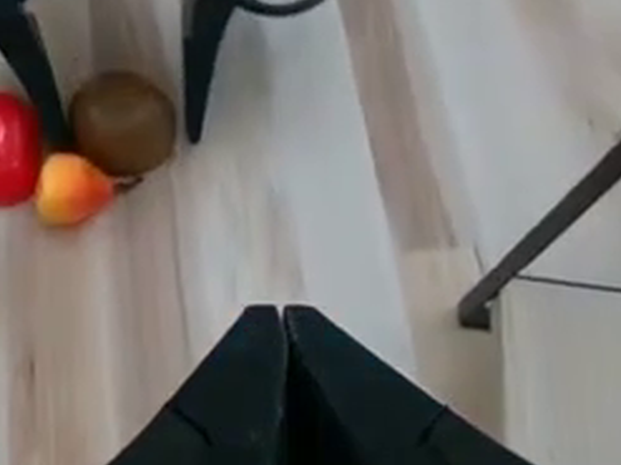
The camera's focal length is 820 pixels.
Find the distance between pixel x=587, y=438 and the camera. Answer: roughly 12.6 in
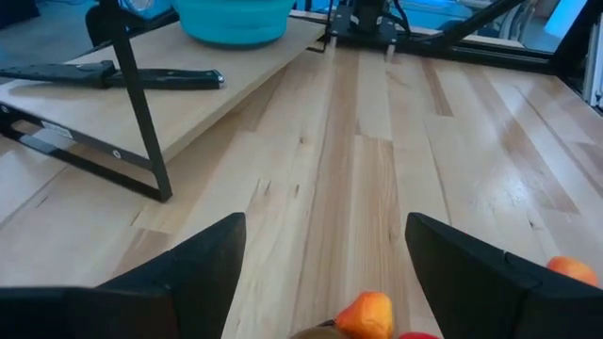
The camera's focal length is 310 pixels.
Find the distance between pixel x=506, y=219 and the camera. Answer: roughly 10.9 in
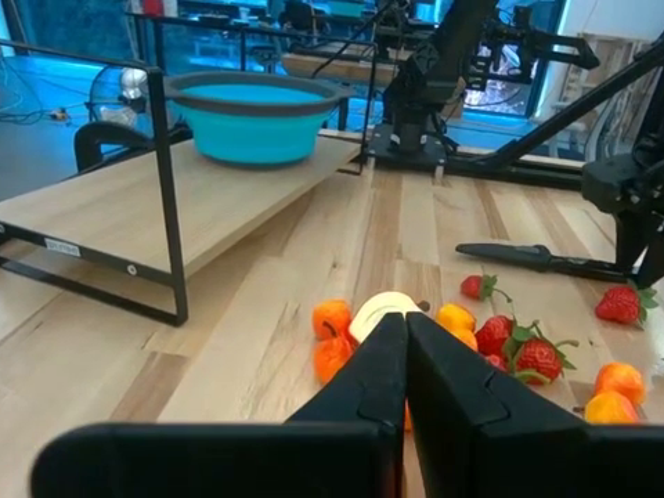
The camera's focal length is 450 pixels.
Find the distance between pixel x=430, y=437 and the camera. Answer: roughly 3.1 in
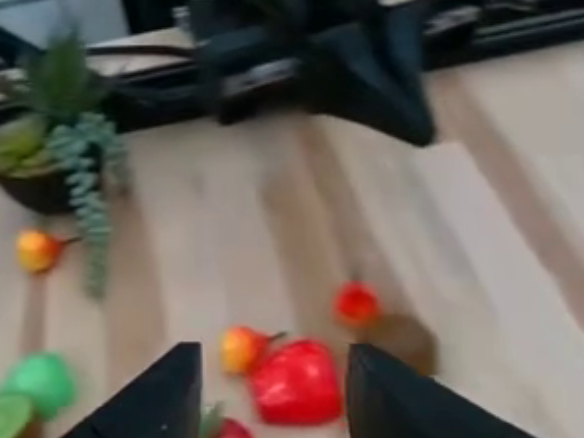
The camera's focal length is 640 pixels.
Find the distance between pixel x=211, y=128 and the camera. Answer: roughly 23.6 in
